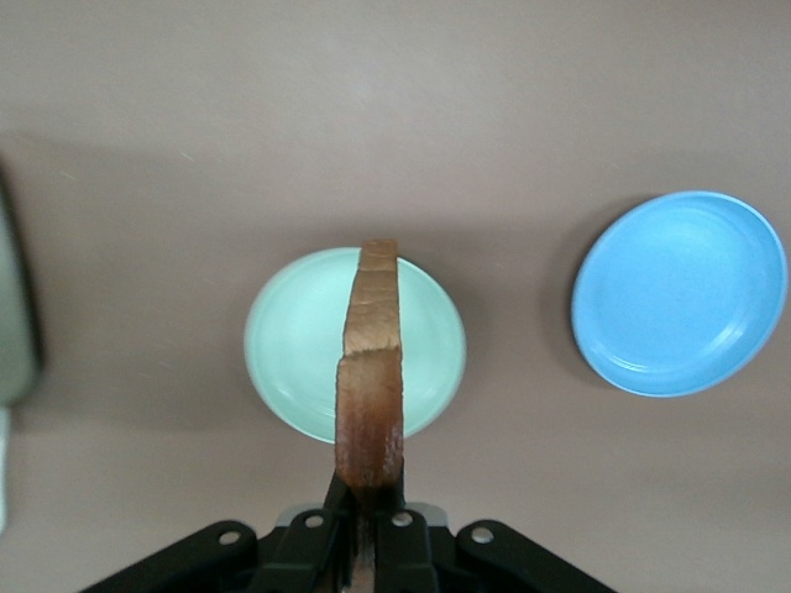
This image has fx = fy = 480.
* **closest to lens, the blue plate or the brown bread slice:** The brown bread slice
